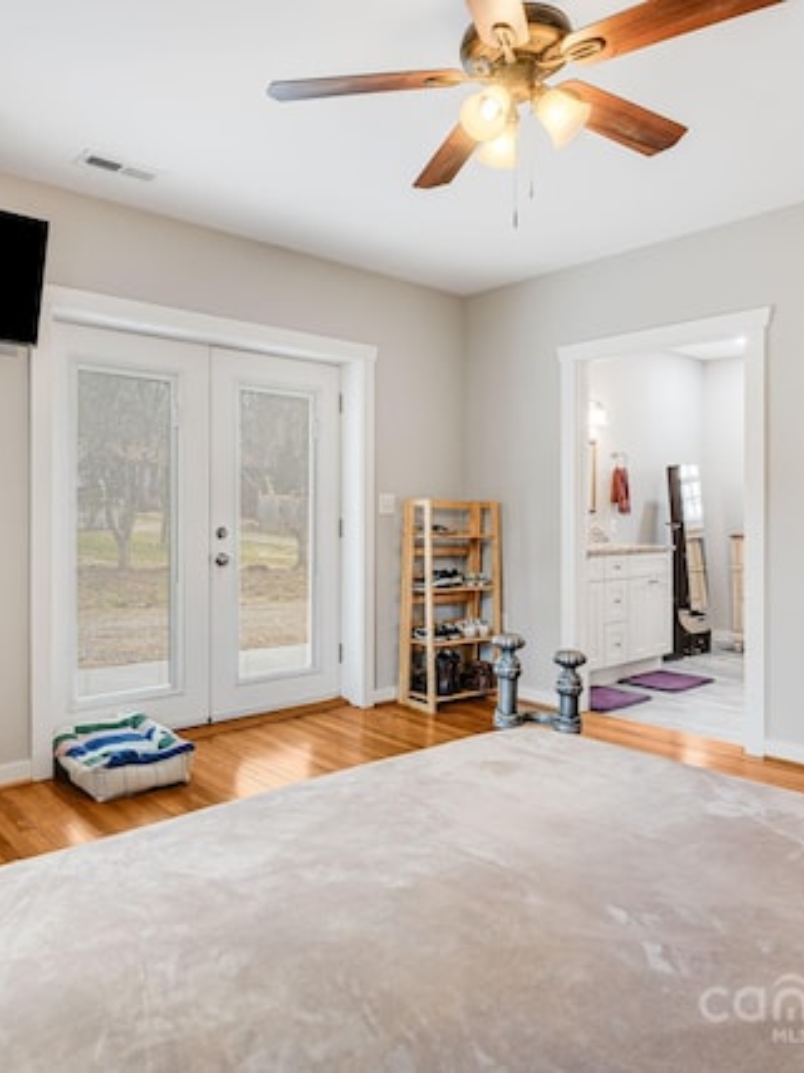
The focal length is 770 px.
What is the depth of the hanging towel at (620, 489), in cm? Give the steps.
Edges: (619, 465), (621, 513)
Physical size ≈ 38.8 cm
Apparent size = √((621 - 619)² + (513 - 465)²) = 48 px
Depth = focal length · physical size / apparent size = 770 · 38.8 / 48 = 622.4 cm
